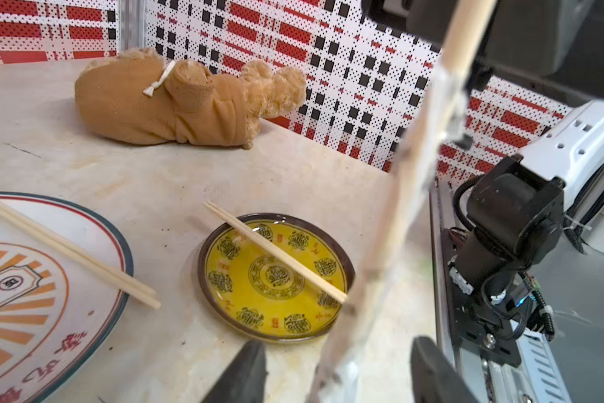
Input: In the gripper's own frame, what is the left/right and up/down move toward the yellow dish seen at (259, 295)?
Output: Left 70 millimetres; down 128 millimetres.
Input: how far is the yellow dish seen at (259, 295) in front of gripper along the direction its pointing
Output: 145 millimetres.
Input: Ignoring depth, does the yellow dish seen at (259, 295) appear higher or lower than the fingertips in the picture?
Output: Higher.
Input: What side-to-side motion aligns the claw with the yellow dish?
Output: Left 70 millimetres.
